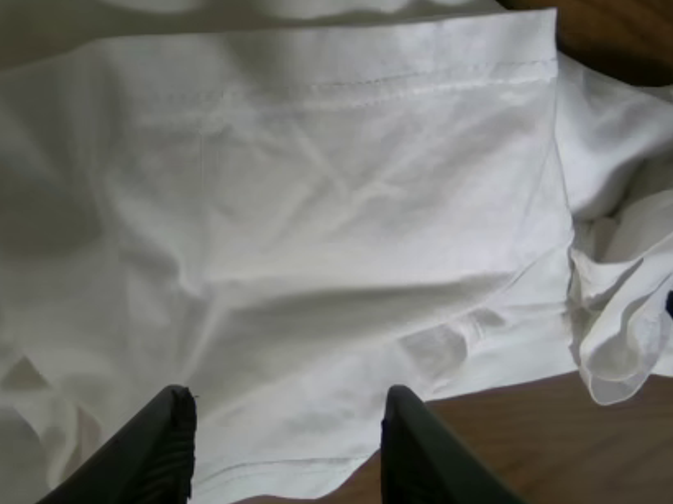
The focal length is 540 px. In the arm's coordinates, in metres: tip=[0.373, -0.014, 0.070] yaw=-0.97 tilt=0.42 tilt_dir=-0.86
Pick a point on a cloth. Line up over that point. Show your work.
Cloth: at (212, 160)
Spot straight below the gripper: (177, 249)
Error right in the picture ~ 0.013 m
Error up in the picture ~ 0.025 m
Picture right, in the arm's axes = (cos(yaw), sin(yaw)) = (cos(-0.97), sin(-0.97)) = (0.565, -0.825)
Picture up, in the arm's axes = (-sin(yaw), cos(yaw)) = (0.825, 0.565)
Move = error right * picture right + error up * picture up = 0.013 * (0.565, -0.825) + 0.025 * (0.825, 0.565) = (0.028, 0.003) m
Goal = tip + move = (0.373, -0.014) + (0.028, 0.003) = (0.401, -0.011) m
Length of the move = sqrt(0.028**2 + 0.003**2) = 0.028 m
Lined up before moving (within 0.02 m)? 0.028 >= 0.02, so no
